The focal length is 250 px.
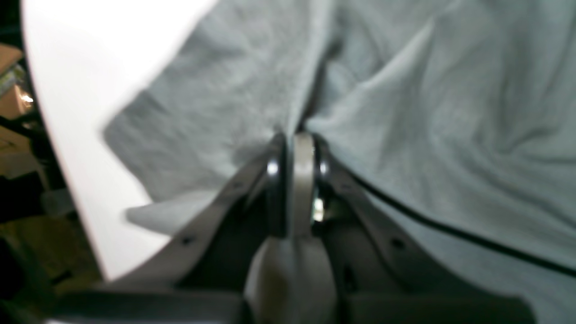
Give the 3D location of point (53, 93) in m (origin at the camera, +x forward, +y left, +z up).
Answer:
(0.219, 0.218, 0.065)

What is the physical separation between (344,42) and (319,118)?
1.57 inches

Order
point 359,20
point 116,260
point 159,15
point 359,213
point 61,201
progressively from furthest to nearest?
point 61,201
point 116,260
point 159,15
point 359,20
point 359,213

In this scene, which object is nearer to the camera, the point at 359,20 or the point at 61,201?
the point at 359,20

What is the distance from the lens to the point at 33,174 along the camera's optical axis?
0.819m

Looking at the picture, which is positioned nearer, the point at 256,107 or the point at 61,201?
the point at 256,107

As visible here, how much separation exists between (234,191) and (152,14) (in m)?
0.161

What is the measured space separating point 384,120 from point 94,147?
0.242 metres

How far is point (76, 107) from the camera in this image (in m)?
0.214

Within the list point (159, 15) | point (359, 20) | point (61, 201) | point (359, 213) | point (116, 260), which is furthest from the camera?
point (61, 201)

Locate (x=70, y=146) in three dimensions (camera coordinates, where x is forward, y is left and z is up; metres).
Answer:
(0.227, 0.208, 0.017)

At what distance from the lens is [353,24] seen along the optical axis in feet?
0.400

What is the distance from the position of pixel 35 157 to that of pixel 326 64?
1.065 m

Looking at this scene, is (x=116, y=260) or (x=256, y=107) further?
(x=116, y=260)

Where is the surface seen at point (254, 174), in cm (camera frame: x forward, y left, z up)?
(9.3, 1.5, -0.4)

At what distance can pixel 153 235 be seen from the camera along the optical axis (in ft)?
0.711

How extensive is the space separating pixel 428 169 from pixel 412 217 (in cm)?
2.8

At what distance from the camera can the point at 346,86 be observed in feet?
0.420

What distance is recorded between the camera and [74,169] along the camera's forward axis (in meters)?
0.231

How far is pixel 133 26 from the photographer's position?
17.6 cm

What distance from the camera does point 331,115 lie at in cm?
13.1

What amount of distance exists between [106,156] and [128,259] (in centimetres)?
10.2

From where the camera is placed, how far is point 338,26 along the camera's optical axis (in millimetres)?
122
